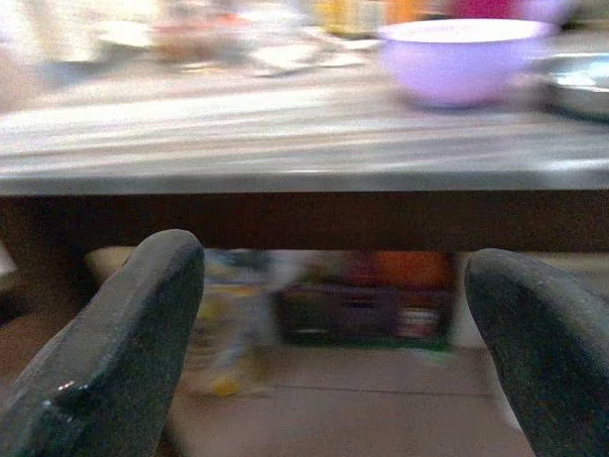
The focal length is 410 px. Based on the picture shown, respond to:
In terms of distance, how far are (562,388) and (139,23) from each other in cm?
97.4

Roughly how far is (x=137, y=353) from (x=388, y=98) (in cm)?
39.1

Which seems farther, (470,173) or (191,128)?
(191,128)

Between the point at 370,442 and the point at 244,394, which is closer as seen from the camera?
the point at 370,442

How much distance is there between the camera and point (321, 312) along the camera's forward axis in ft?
3.269

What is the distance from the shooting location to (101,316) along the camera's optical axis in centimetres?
6.5

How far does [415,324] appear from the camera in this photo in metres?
0.994

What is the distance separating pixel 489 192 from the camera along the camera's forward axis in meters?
0.272

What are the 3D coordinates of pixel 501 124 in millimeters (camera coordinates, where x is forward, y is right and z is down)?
(330, 162, -85)

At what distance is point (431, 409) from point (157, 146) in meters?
0.812

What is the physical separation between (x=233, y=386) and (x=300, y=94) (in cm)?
72.0

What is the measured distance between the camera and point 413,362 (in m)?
0.987

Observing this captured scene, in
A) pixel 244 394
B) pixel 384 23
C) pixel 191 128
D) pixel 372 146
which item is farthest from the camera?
pixel 244 394

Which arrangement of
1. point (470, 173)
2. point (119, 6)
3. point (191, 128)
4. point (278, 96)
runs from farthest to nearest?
point (119, 6) > point (278, 96) > point (191, 128) > point (470, 173)

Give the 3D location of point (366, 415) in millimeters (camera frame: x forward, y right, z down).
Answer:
(878, 134, 405)

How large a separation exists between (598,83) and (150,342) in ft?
1.503

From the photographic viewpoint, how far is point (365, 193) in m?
0.283

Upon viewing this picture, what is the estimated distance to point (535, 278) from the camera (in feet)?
0.251

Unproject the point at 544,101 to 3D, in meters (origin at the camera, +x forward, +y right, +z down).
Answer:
(0.327, 0.196, -0.104)

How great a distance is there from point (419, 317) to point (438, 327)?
57 millimetres

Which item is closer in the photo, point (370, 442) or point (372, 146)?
point (372, 146)

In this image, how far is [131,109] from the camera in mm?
443

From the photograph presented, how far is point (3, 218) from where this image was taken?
1.136 feet
